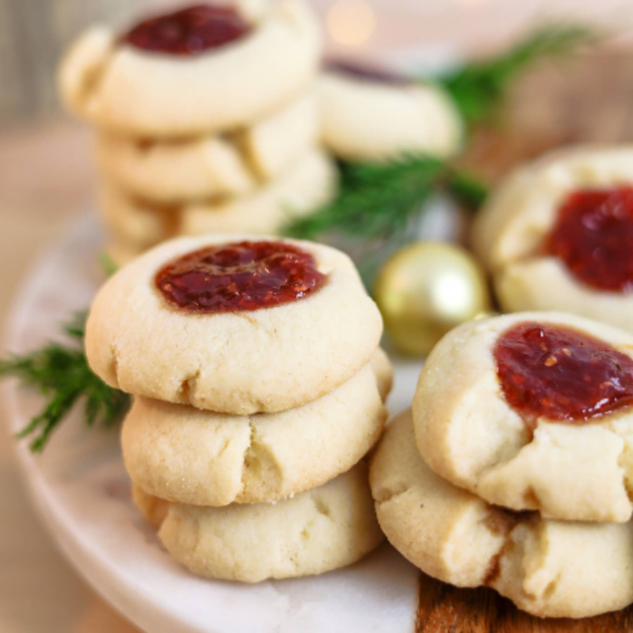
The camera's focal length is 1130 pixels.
**Question:** Which of the two, the gold ornament ball or the shortbread cookie at (x=232, y=323), is further from the camera?
**Answer:** gold ornament ball

**Question:** From where this photo was taken, how far away is the green pine sprig at (x=422, y=173) (cm)? Digits only.
**Answer:** 26.7

**Question:** Wider than 2 cm? I mean the stack of cookie at (x=248, y=400).
**Answer:** yes

**Question:** Measured side to side, is the gold ornament ball larger than 5 cm?
**Answer:** no

**Question:** Along the viewing direction, how far away is the red jam filling at (x=238, y=277) (cm)? Digits only.
**Answer:** 18.6

